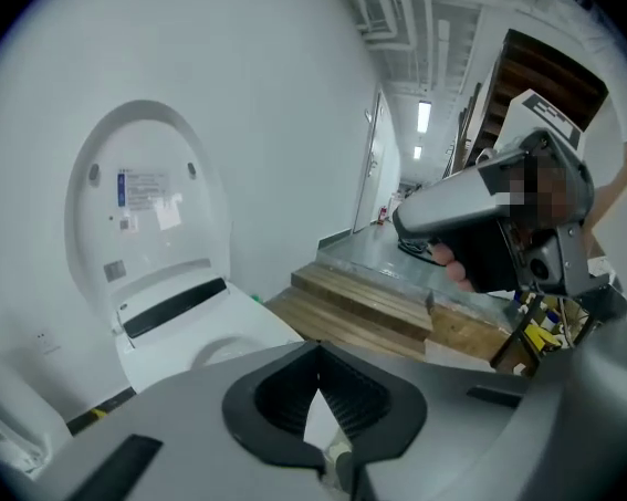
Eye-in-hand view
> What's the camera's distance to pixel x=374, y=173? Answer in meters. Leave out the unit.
2.28
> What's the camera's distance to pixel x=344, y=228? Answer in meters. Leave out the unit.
1.95
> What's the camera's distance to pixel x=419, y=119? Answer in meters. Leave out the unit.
2.35
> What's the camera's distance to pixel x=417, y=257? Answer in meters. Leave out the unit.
1.76
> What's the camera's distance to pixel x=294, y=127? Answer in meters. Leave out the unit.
0.80
